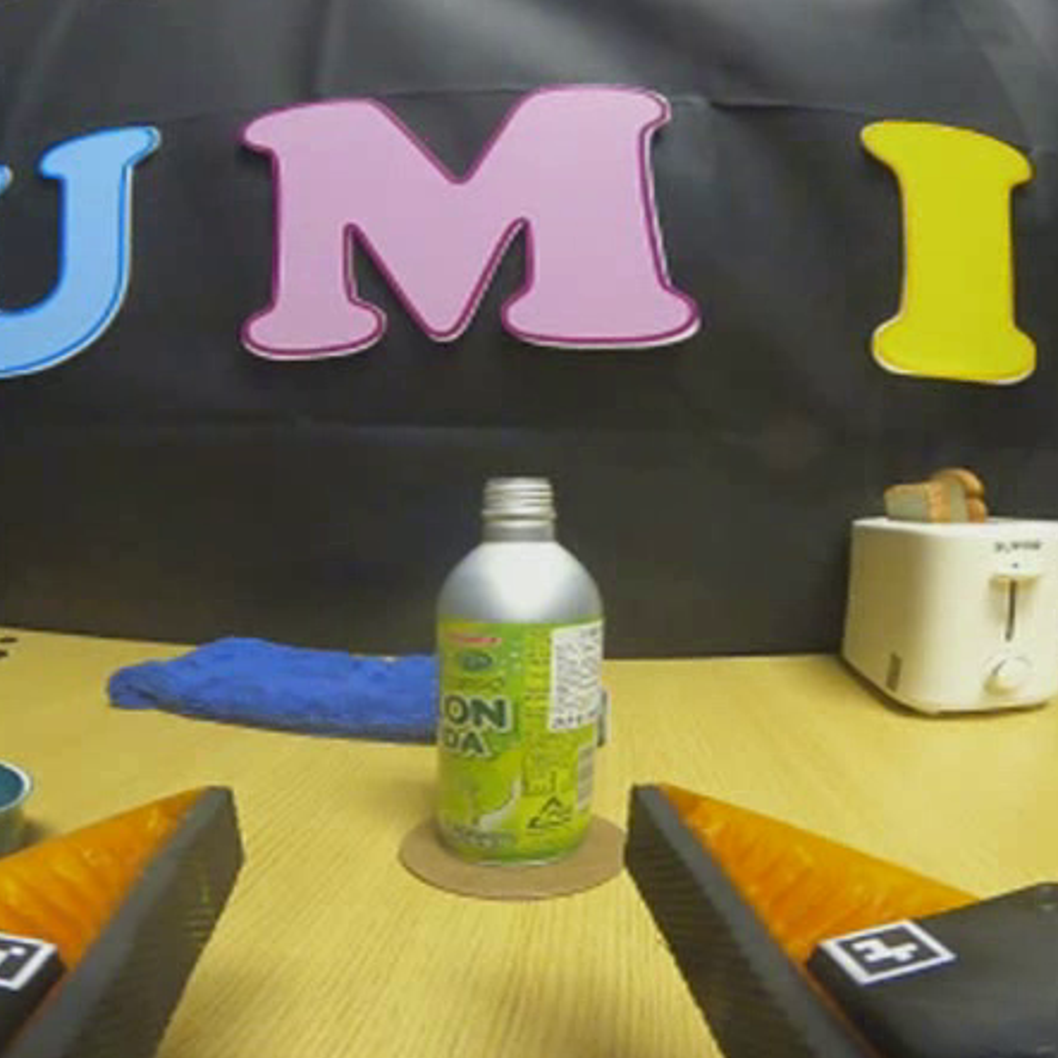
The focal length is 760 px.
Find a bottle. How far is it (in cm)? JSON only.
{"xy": [514, 607], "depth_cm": 27.9}
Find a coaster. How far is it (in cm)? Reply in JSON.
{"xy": [462, 877], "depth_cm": 28.9}
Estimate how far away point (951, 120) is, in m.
0.497
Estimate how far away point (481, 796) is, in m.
0.291
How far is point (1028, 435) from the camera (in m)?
0.543
